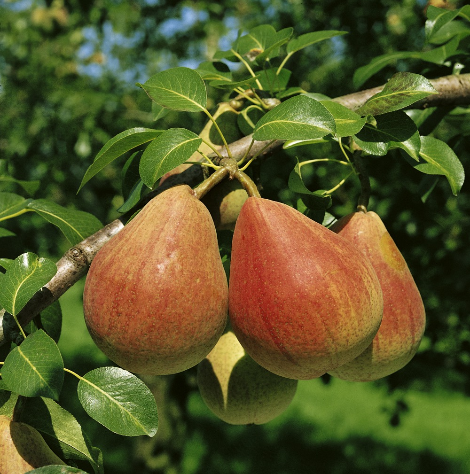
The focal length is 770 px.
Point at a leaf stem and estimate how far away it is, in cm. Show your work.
Position in the image: (219, 132)
Opposite edges: (205, 108), (231, 157)
Size in the image = sqrt((231 - 205)**2 + (157 - 108)**2) = 55 px
Actual size ~ 3.1 cm
Distance from the camera = focal length * actual size / size in the image = 770 * 3.1 / 55 = 43.4 cm
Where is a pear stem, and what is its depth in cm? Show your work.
Position in the image: (362, 181)
Opposite edges: (358, 150), (365, 212)
Size in the image = sqrt((365 - 358)**2 + (212 - 150)**2) = 62 px
Actual size ~ 3.7 cm
Distance from the camera = focal length * actual size / size in the image = 770 * 3.7 / 62 = 46.0 cm
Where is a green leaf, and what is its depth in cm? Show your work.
Position in the image: (118, 149)
Opposite edges: (76, 191), (160, 129)
Size in the image = sqrt((160 - 76)**2 + (191 - 129)**2) = 104 px
Actual size ~ 5.7 cm
Distance from the camera = focal length * actual size / size in the image = 770 * 5.7 / 104 = 42.2 cm
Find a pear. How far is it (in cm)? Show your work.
Position in the image: (159, 288)
Opposite edges: (137, 372), (184, 184)
Size in the image = sqrt((184 - 137)**2 + (372 - 184)**2) = 194 px
Actual size ~ 9.6 cm
Distance from the camera = focal length * actual size / size in the image = 770 * 9.6 / 194 = 38.1 cm
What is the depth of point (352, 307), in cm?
38.0
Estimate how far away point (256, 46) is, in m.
0.556
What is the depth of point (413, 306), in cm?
43.6
